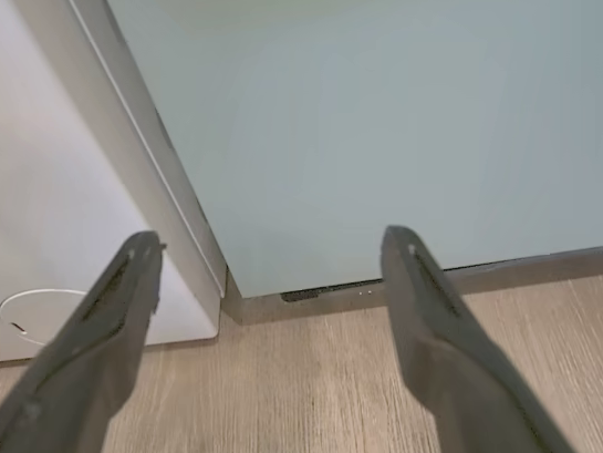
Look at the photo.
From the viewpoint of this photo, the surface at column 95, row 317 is 8 centimeters away.
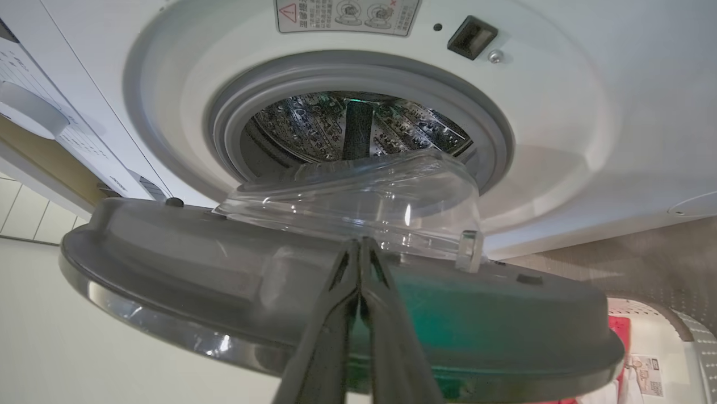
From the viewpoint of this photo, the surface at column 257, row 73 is 21 centimeters away.
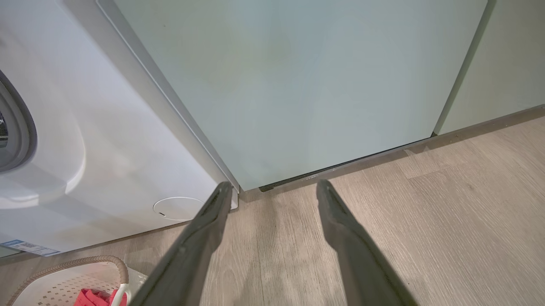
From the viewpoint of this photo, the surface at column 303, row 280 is 39 centimeters away.
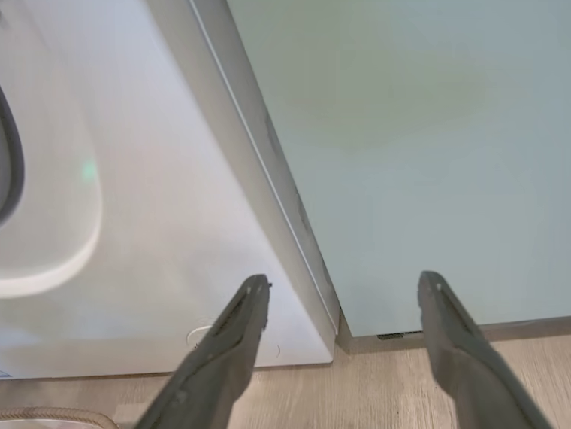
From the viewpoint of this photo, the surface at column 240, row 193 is 27 centimeters away.
